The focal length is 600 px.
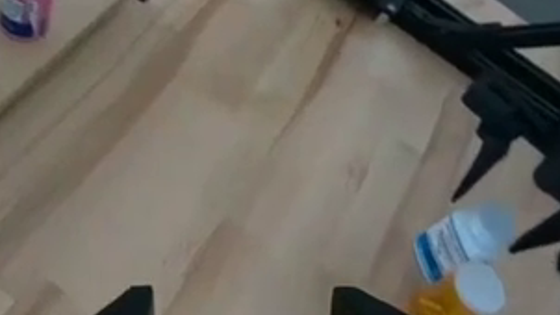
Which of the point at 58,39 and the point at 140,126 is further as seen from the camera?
the point at 140,126

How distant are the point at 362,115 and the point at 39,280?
384mm

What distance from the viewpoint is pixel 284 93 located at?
62.6cm

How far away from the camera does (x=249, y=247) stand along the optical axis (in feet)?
1.664

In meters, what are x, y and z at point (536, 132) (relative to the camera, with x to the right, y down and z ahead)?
(0.193, -0.018, 0.493)

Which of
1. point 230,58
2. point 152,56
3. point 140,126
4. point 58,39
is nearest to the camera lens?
point 58,39

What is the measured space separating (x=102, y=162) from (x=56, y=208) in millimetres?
60

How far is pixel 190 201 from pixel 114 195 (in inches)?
2.58

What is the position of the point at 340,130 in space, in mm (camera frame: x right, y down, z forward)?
(58, -26, 634)

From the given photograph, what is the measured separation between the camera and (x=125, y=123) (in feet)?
1.696

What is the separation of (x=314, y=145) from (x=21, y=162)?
281 millimetres

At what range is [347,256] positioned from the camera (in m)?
0.549

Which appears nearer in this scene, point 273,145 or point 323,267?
point 323,267

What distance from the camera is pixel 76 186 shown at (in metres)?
0.463

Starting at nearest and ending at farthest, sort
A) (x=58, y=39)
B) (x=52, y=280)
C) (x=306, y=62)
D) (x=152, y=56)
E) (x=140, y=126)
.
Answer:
(x=52, y=280)
(x=58, y=39)
(x=140, y=126)
(x=152, y=56)
(x=306, y=62)

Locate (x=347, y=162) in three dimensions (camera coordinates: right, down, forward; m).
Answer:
(0.064, 0.006, 0.613)

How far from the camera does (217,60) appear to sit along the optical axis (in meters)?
0.609

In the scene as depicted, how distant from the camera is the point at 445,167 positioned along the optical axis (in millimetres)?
678

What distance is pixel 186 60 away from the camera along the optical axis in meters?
0.589

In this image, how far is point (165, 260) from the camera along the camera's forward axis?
0.464 metres

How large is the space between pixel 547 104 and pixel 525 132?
34.8 centimetres

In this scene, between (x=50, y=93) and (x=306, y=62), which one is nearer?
(x=50, y=93)

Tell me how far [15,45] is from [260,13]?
0.296 meters
